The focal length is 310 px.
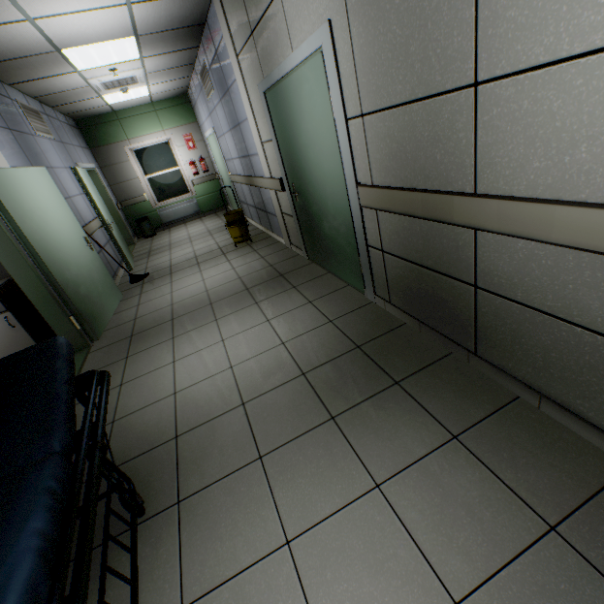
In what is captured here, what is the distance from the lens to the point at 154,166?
9.28 m

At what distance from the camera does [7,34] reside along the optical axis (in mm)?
3366

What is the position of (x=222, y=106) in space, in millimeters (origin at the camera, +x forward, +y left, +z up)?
(5593, 1440, 3548)

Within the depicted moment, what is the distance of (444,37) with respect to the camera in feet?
4.47

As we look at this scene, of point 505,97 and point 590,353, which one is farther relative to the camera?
point 590,353

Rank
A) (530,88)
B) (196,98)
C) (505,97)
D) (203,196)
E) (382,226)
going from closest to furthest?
1. (530,88)
2. (505,97)
3. (382,226)
4. (196,98)
5. (203,196)

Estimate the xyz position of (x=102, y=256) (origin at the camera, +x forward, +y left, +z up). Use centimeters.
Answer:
(569, 364, 83)

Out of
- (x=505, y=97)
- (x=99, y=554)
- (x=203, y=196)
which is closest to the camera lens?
(x=505, y=97)

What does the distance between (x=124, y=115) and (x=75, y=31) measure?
18.1 feet

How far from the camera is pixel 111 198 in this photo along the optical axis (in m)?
8.35

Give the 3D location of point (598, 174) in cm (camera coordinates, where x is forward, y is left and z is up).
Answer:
(106, -103, 44)

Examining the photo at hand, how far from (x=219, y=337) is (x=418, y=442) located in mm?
2170

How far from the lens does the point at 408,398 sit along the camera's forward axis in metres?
1.97

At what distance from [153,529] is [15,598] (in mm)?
1030

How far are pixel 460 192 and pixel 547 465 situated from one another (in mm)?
1376

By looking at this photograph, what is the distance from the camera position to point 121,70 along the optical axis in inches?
213

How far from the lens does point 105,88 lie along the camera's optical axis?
19.6 ft

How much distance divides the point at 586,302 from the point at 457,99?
41.7 inches

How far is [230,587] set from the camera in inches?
54.1

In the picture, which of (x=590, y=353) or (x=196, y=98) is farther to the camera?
(x=196, y=98)

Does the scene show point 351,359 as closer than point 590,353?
No

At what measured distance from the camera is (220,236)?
7.18 m

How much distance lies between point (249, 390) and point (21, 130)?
17.4 ft
